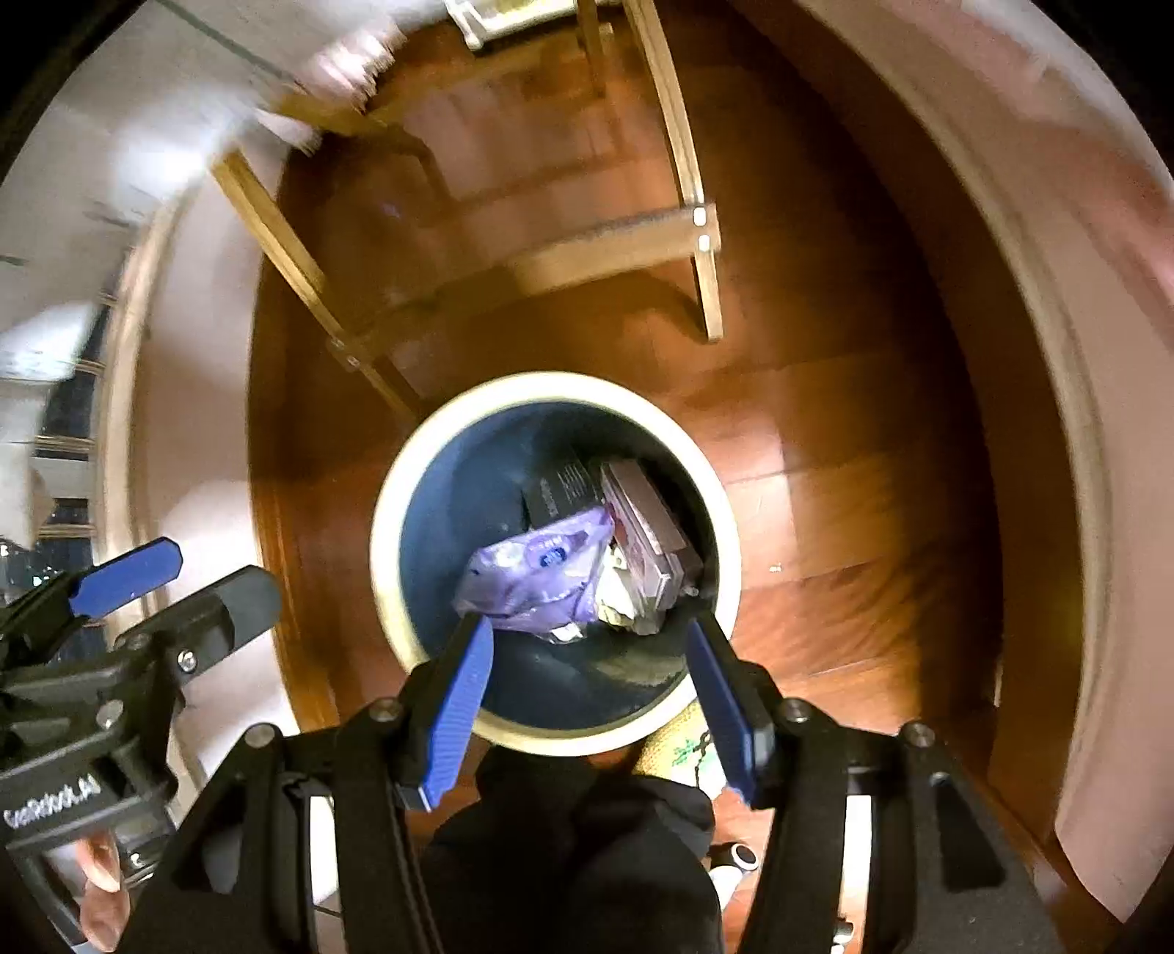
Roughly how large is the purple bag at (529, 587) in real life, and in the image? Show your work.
Real span: about 12.7 cm
Edge pixels: (460, 613), (602, 560)
Span in the image = sqrt((602 - 460)^2 + (613 - 560)^2) = 152 px
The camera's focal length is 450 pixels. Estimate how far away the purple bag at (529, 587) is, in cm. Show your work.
Distance = focal length * real span / span in the image = 450 * 12.7 / 152 = 37.6 cm
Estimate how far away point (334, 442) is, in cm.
58.8
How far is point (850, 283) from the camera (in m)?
0.443
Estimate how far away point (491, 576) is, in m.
0.375
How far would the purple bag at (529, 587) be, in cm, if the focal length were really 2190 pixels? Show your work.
Distance = focal length * real span / span in the image = 2190 * 12.7 / 152 = 183.0 cm
